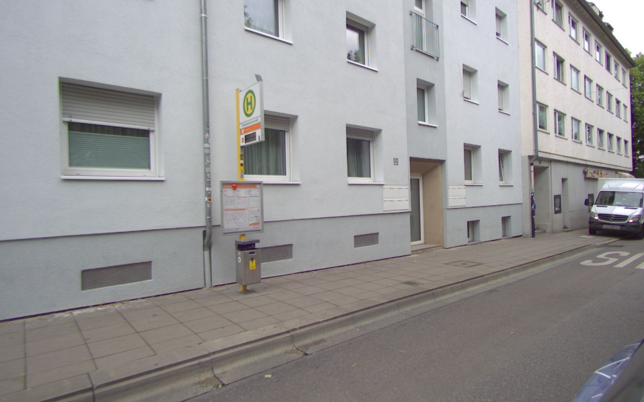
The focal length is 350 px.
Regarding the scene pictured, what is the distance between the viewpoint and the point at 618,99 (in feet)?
86.0

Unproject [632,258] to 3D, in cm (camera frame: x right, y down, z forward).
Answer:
(858, 154, 982)

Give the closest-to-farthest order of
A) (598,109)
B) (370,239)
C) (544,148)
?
1. (370,239)
2. (544,148)
3. (598,109)

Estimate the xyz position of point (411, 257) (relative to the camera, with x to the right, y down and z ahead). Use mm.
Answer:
(2433, 1476, 9664)

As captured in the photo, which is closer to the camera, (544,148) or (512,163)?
(512,163)

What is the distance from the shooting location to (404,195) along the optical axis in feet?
32.9

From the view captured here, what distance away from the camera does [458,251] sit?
10.8 meters

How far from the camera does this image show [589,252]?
1159 cm

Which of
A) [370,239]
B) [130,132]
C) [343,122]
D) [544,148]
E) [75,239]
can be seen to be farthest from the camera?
[544,148]

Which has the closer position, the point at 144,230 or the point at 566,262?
the point at 144,230

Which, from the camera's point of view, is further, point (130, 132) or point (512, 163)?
point (512, 163)

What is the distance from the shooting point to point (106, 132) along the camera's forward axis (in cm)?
577

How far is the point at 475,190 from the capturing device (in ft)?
41.6

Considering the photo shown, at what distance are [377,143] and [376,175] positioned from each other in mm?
840

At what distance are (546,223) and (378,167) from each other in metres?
11.9

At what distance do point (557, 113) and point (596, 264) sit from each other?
1152cm

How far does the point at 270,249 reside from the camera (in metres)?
7.28

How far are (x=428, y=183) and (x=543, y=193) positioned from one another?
9273 millimetres

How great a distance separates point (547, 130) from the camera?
16475 millimetres

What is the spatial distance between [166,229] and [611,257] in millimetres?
11896

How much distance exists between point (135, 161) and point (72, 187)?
1062 mm

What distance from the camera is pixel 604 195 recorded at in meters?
18.0

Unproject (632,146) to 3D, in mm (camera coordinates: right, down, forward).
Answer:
(25788, -4340, 29488)
